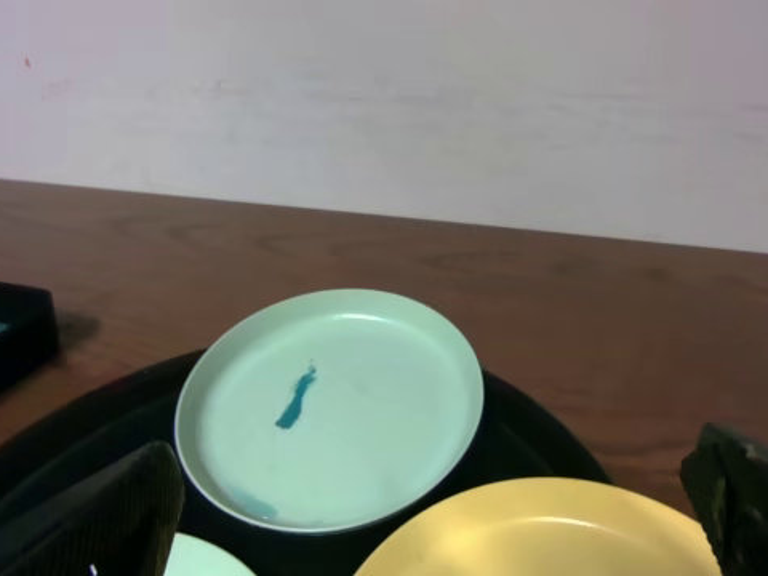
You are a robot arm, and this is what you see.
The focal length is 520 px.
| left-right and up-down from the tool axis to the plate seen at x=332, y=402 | 59 mm to the left, 137 mm down |
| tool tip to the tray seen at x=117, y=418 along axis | 194 mm |
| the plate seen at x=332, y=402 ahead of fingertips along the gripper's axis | 202 mm |
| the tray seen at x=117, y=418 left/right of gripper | left |
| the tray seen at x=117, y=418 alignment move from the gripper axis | 197 mm to the left, 145 mm down |
